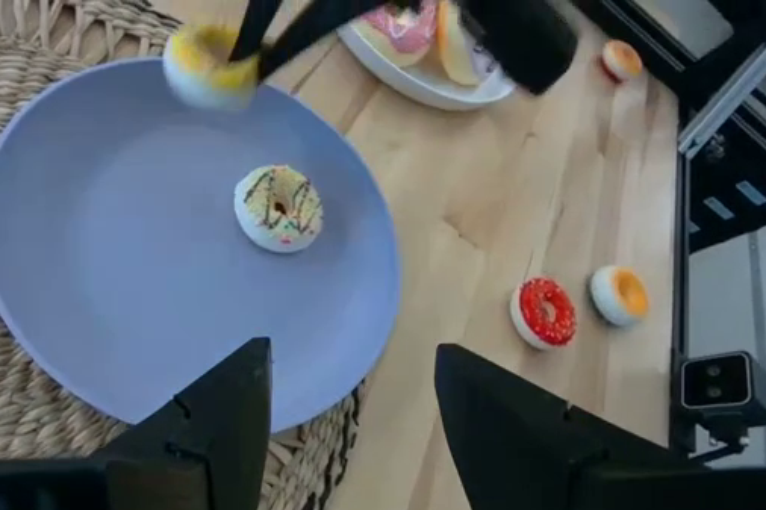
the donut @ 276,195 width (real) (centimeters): 4.7
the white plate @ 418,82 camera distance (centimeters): 35.3
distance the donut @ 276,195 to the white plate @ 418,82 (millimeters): 166
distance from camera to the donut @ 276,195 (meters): 0.260
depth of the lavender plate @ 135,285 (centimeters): 22.8
